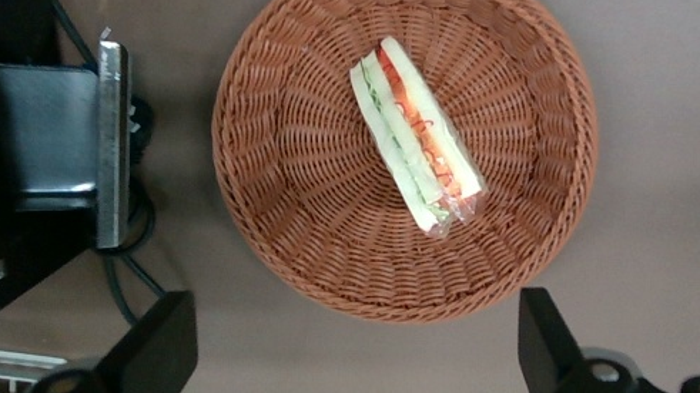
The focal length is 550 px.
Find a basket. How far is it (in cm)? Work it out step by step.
Location: (270, 194)
Edges: (213, 137), (596, 137)
Size in pixels = 596 - 213 = 383 px
True size ~ 29.0 cm
Depth = focal length * true size / size in pixels = 550 * 29.0 / 383 = 41.6 cm
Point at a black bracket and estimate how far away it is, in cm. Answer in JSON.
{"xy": [56, 137], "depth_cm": 41.3}
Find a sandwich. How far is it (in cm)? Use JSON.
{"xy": [415, 141], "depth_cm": 37.5}
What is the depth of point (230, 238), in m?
0.494
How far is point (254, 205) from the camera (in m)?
0.441
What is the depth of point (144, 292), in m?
0.503
